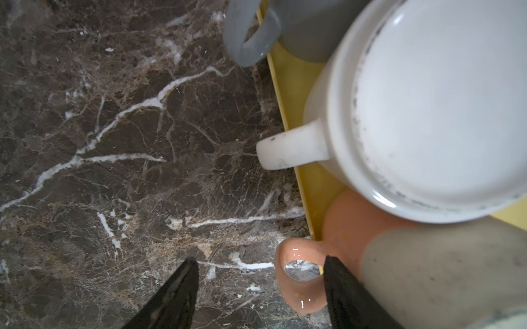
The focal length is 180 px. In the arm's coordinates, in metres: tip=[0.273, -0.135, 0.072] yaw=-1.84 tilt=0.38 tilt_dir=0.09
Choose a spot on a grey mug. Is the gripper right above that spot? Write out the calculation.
Grey mug: pixel (310, 24)
Where the gripper would land: (269, 219)
Error right in the image ≈ 0.023 m
Error up in the image ≈ 0.115 m
Image right, in the arm's axes = (cos(yaw), sin(yaw)) = (cos(-1.84), sin(-1.84)) = (-0.266, -0.964)
Image up, in the arm's axes = (-sin(yaw), cos(yaw)) = (0.964, -0.266)
Move = error right × image right + error up × image up = 0.023 × (-0.266, -0.964) + 0.115 × (0.964, -0.266) = (0.105, -0.053) m
New position = tip + move = (0.273, -0.135) + (0.105, -0.053) = (0.378, -0.188) m
Length of the move = √(0.105² + (-0.053)²) = 0.118 m
Lined up (within 0.02 m)? 0.118 ≥ 0.02, so no
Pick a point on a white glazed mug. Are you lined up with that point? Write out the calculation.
White glazed mug: pixel (414, 127)
Where the gripper would land: (269, 219)
Error right in the image ≈ 0.053 m
Error up in the image ≈ 0.065 m
Image right, in the arm's axes = (cos(yaw), sin(yaw)) = (cos(-1.84), sin(-1.84)) = (-0.266, -0.964)
Image up, in the arm's axes = (-sin(yaw), cos(yaw)) = (0.964, -0.266)
Move = error right × image right + error up × image up = 0.053 × (-0.266, -0.964) + 0.065 × (0.964, -0.266) = (0.049, -0.068) m
New position = tip + move = (0.273, -0.135) + (0.049, -0.068) = (0.322, -0.203) m
Length of the move = √(0.049² + (-0.068)²) = 0.084 m
Lined up (within 0.02 m)? 0.084 ≥ 0.02, so no
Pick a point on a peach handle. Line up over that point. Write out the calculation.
Peach handle: pixel (310, 292)
Where the gripper would land: (269, 219)
Error right in the image ≈ 0.027 m
Error up in the image ≈ -0.015 m
Image right, in the arm's axes = (cos(yaw), sin(yaw)) = (cos(-1.84), sin(-1.84)) = (-0.266, -0.964)
Image up, in the arm's axes = (-sin(yaw), cos(yaw)) = (0.964, -0.266)
Move = error right × image right + error up × image up = 0.027 × (-0.266, -0.964) + (-0.015) × (0.964, -0.266) = (-0.022, -0.022) m
New position = tip + move = (0.273, -0.135) + (-0.022, -0.022) = (0.251, -0.157) m
Length of the move = √((-0.022)² + (-0.022)²) = 0.031 m
Lined up already (within 0.02 m)? 0.031 ≥ 0.02, so no
